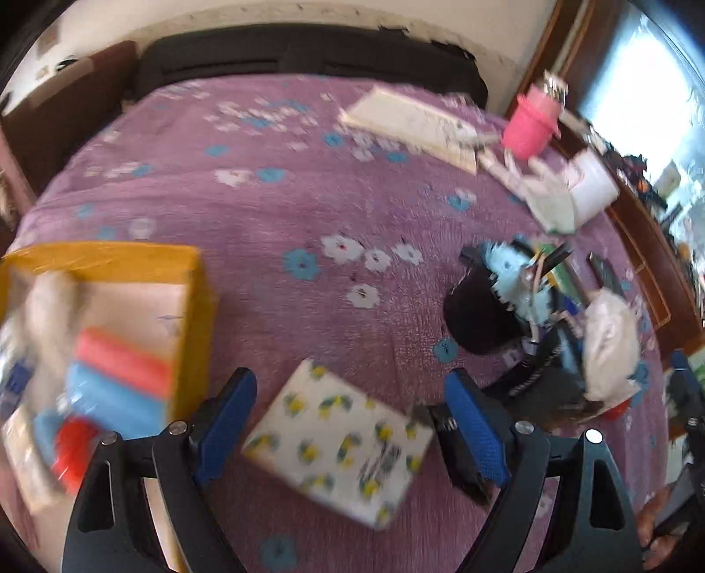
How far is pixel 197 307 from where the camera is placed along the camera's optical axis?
0.116 m

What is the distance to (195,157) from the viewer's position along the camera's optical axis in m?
0.217

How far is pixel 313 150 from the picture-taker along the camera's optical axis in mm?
249

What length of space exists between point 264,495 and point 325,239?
165mm

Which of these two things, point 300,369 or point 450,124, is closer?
point 300,369

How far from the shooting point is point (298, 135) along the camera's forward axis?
10.30 inches

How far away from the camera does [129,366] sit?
0.099 metres

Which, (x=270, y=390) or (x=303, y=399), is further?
(x=270, y=390)

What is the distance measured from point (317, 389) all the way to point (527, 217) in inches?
12.17

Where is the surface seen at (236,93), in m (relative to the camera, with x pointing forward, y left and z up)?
(0.322, 0.187, 0.332)

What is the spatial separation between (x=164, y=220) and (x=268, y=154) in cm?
12.3

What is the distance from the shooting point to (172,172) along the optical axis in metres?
0.201

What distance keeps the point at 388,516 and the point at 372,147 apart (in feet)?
1.059

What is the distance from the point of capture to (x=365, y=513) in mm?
90

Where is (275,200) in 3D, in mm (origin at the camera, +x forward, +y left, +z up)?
(197, 59, 75)

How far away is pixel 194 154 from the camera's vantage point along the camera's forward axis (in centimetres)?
22.0

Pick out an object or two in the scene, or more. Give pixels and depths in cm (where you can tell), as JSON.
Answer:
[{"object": "red ball", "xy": [73, 445]}, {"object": "red-and-blue sponge block", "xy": [118, 375]}, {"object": "yellow-rimmed cardboard tray", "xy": [193, 308], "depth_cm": 11.0}, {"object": "desk", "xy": [308, 185], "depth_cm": 21.4}]

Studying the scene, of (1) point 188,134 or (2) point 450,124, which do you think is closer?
(1) point 188,134
